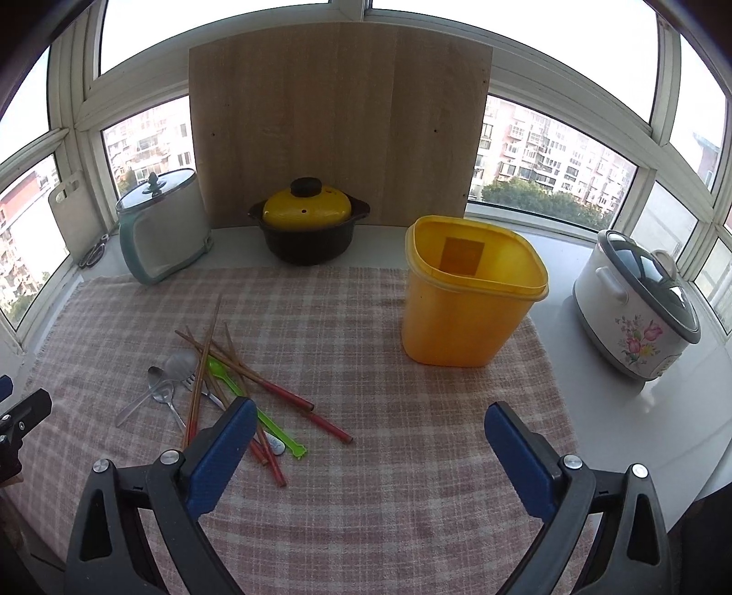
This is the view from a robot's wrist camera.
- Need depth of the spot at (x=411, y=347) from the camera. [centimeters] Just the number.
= 32.1
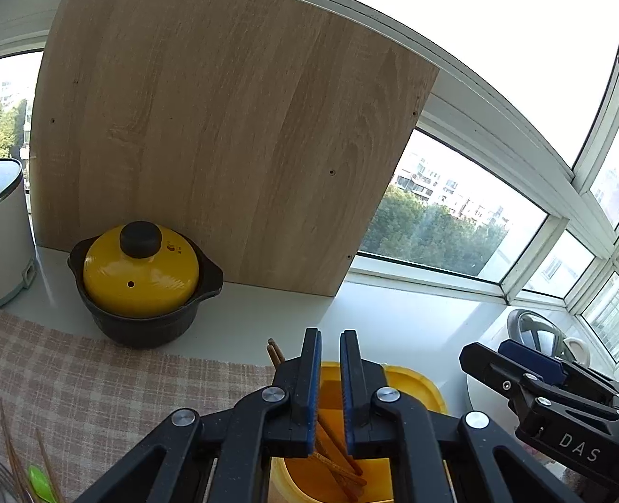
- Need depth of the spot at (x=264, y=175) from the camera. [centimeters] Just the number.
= 36.8
